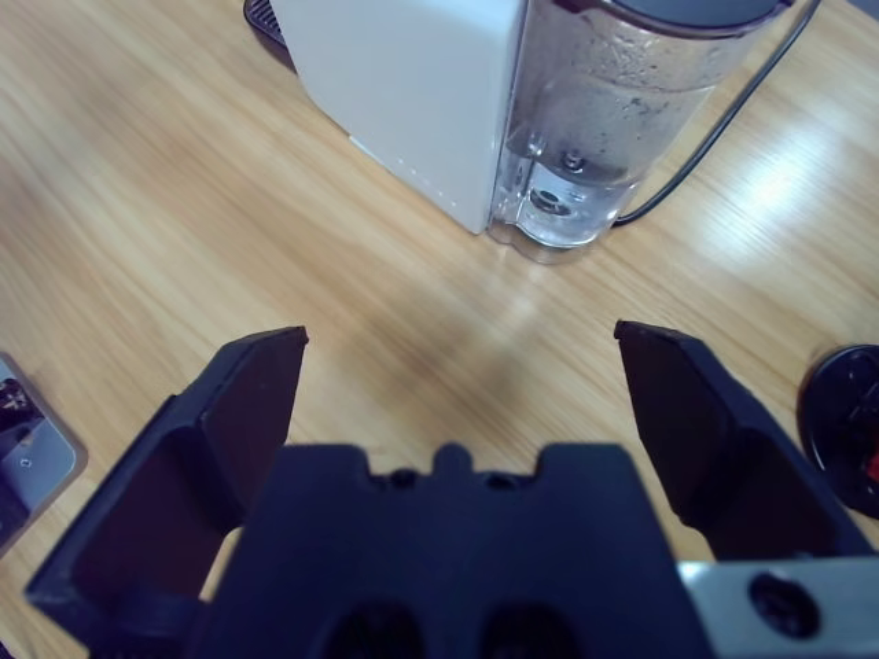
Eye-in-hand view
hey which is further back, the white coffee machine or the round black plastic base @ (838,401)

The round black plastic base, it's more distant.

